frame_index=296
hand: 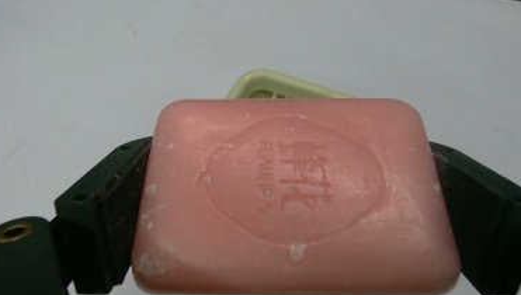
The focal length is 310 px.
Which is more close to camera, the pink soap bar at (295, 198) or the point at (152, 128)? the pink soap bar at (295, 198)
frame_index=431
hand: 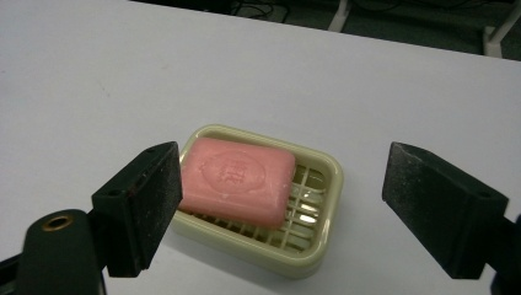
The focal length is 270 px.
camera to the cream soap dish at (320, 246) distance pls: around 161 millimetres
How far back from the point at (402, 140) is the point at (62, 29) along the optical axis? around 134 millimetres
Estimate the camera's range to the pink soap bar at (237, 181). around 176 millimetres
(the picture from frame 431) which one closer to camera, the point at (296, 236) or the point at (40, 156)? the point at (296, 236)
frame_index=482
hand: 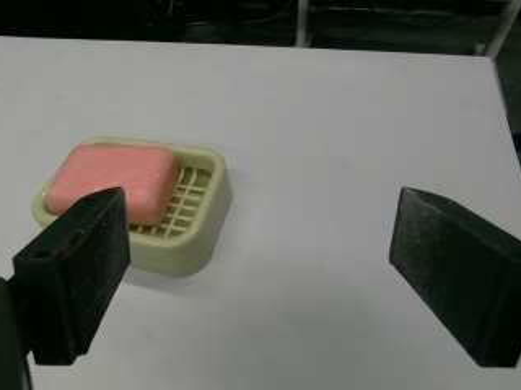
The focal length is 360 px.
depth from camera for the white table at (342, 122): around 308 millimetres
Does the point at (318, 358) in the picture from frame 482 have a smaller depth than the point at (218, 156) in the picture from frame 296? no
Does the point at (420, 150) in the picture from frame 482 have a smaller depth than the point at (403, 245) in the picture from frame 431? no
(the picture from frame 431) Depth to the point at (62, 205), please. around 220 millimetres
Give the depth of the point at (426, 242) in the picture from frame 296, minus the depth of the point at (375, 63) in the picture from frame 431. -230 millimetres
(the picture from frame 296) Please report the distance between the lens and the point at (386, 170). around 76 millimetres
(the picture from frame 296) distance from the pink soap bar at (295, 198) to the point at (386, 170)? around 24 millimetres
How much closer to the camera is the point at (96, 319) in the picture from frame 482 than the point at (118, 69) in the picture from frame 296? 196 millimetres
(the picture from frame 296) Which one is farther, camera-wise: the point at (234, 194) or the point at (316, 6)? the point at (316, 6)
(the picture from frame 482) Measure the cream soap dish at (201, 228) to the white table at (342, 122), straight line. around 166 millimetres
